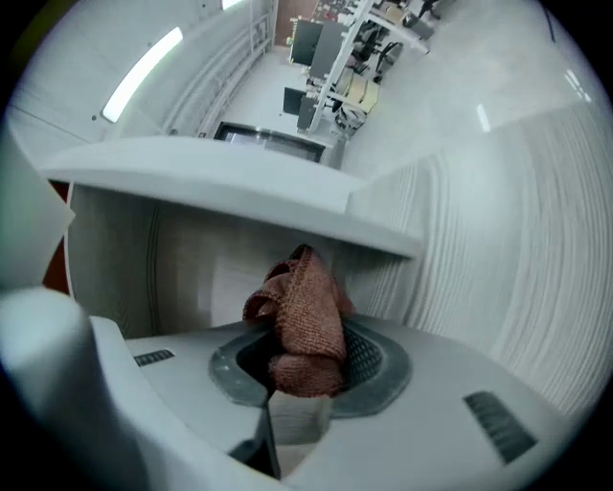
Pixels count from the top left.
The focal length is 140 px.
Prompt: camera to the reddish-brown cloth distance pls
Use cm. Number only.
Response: 6.3

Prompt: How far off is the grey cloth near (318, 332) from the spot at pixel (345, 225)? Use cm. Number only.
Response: Not visible

